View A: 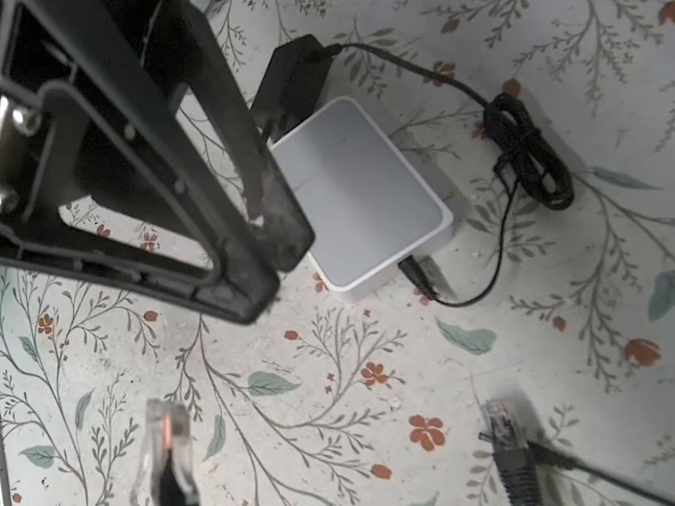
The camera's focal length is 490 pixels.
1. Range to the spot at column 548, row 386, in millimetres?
~265 millimetres
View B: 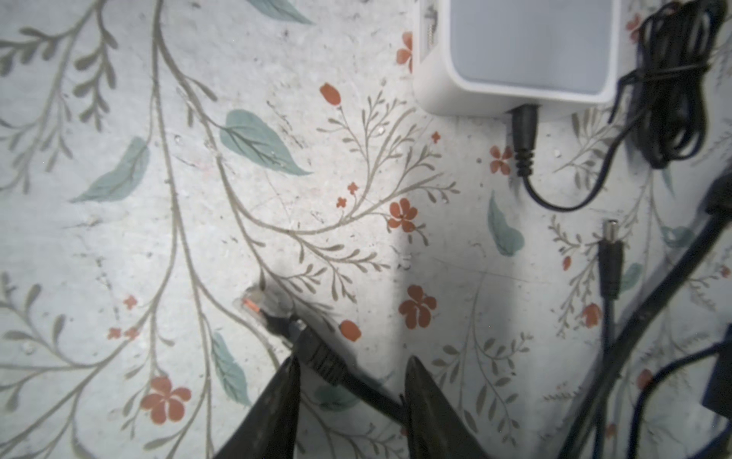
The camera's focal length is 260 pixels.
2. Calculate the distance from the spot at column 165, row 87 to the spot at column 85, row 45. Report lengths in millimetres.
~23 millimetres
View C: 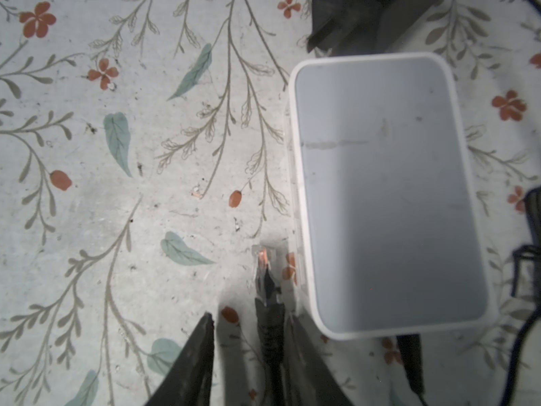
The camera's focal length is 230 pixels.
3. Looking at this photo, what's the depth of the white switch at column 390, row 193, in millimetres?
~94 millimetres
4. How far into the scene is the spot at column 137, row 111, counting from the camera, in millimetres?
~108 millimetres
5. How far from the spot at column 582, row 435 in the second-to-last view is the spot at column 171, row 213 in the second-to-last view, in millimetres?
~194 millimetres
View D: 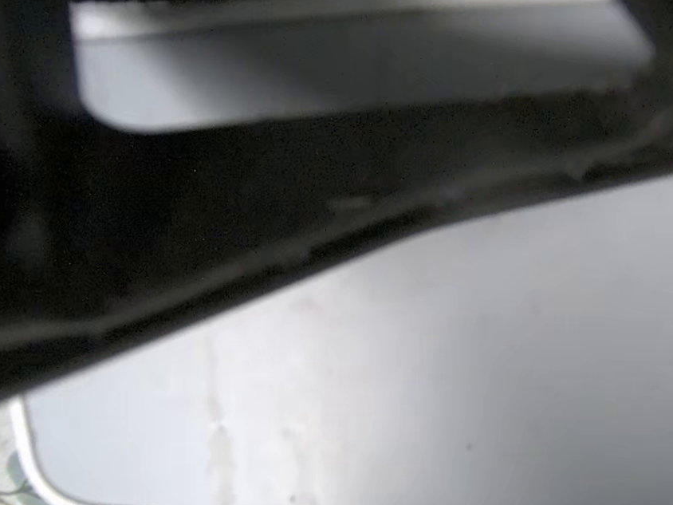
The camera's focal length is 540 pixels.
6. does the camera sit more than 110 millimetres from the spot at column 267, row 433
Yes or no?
no
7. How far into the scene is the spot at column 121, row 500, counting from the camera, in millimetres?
~94 millimetres
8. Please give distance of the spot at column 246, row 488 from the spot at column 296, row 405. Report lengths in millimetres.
~16 millimetres
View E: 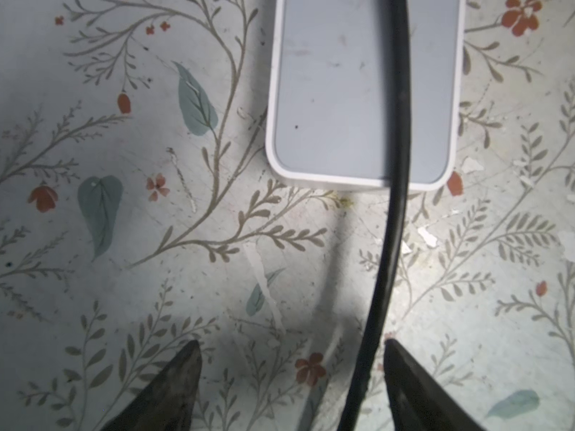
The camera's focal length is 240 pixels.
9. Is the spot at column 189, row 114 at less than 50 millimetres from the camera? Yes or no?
no
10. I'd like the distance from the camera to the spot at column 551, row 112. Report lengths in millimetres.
~110 millimetres
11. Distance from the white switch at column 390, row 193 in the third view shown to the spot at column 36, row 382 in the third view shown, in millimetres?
~167 millimetres
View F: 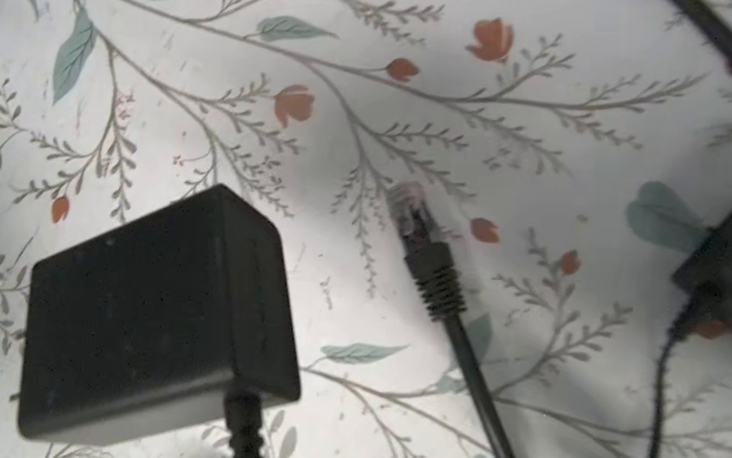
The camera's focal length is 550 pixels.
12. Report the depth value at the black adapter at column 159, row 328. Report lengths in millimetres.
~89 millimetres
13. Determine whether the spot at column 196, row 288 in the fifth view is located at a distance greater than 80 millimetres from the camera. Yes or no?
yes
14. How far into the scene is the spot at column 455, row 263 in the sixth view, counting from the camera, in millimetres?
~189 millimetres
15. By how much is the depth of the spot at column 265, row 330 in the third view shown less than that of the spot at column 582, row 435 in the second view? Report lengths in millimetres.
24 millimetres
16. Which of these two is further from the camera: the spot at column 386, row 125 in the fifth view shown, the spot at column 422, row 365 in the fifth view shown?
the spot at column 422, row 365 in the fifth view shown
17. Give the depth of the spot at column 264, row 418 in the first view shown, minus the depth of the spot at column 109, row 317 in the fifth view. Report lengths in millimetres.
170 millimetres
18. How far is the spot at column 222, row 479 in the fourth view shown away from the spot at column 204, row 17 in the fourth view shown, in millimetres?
~62 millimetres
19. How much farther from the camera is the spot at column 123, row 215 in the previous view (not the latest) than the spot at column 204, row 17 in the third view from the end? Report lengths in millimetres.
32 millimetres
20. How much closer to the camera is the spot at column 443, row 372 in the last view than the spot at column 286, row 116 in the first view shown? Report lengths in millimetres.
126 millimetres
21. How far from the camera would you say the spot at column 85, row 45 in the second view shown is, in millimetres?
~78 millimetres
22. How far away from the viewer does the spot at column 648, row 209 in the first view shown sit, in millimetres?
~288 millimetres
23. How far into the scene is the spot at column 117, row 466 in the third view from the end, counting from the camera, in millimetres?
~94 millimetres
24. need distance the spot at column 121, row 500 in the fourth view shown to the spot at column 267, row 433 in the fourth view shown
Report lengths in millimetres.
~30 millimetres
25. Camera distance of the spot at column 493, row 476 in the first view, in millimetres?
~253 millimetres
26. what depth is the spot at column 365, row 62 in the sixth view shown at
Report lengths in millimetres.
~209 millimetres
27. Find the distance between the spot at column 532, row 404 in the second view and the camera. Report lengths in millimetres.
~122 millimetres
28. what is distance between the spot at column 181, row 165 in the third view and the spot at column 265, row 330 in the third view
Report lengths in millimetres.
~79 millimetres
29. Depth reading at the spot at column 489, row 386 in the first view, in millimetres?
~268 millimetres
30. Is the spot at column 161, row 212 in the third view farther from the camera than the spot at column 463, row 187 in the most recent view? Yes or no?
no
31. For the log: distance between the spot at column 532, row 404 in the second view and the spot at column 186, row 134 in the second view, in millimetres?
~181 millimetres
